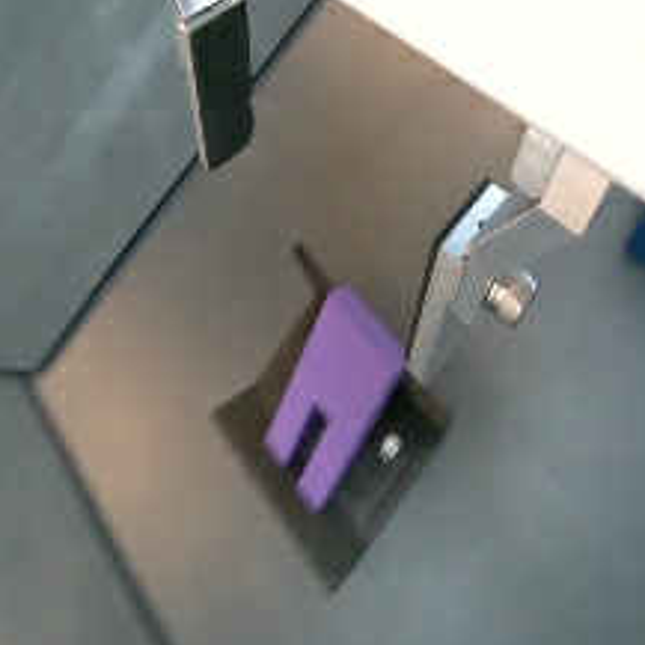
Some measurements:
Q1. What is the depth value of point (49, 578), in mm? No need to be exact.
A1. About 319 millimeters

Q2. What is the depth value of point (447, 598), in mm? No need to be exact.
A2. About 300 millimeters

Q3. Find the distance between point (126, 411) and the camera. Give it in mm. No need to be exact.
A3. About 373 millimeters

